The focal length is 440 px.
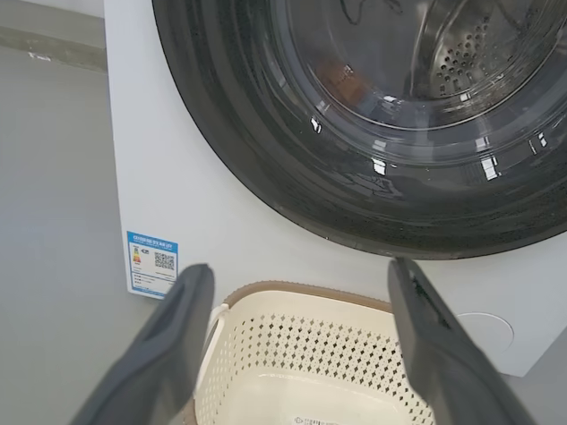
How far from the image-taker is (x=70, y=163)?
34.39 inches

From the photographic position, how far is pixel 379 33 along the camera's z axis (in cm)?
40.2

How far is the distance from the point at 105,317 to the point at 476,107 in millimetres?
547

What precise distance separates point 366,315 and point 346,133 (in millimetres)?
235

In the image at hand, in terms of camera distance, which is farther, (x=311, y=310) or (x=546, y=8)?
(x=311, y=310)

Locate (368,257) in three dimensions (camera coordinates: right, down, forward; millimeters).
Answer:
(101, 54, 530)

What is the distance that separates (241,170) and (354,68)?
151 mm

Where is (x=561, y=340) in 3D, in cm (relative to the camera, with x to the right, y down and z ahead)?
(46.7, 21.8, 71.9)

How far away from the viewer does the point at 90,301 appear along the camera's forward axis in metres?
0.646

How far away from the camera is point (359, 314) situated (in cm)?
54.8

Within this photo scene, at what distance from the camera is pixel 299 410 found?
1.845 ft

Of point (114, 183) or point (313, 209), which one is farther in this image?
point (114, 183)

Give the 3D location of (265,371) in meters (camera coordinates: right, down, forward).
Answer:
(-0.025, 0.211, 0.592)

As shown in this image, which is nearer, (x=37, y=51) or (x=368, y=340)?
(x=368, y=340)

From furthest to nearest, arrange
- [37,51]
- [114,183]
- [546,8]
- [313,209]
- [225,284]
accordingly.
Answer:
[37,51]
[114,183]
[225,284]
[313,209]
[546,8]

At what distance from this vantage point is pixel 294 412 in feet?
1.835

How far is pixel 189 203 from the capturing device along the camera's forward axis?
1.724 ft

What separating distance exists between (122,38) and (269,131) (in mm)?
169

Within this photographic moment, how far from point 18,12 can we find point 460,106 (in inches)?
50.42

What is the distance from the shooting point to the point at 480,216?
0.436 meters

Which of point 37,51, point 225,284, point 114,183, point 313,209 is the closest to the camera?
point 313,209

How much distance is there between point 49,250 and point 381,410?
0.547 m

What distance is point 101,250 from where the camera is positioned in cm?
72.2
